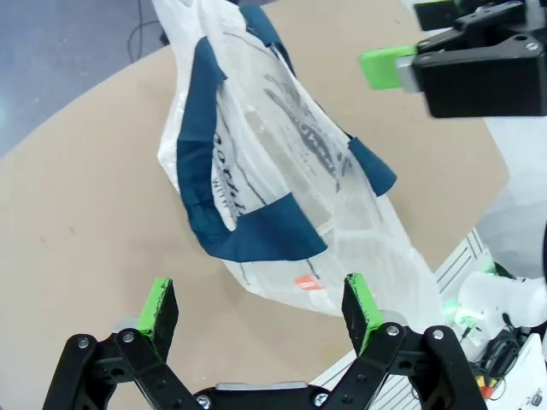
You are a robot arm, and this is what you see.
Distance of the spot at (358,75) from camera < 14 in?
No.
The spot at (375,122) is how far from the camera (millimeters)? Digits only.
514
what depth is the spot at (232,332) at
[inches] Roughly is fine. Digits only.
17
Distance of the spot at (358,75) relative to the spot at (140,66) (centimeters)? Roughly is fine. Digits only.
38
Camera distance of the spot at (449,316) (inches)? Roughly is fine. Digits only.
26
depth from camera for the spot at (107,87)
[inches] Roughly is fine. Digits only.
17
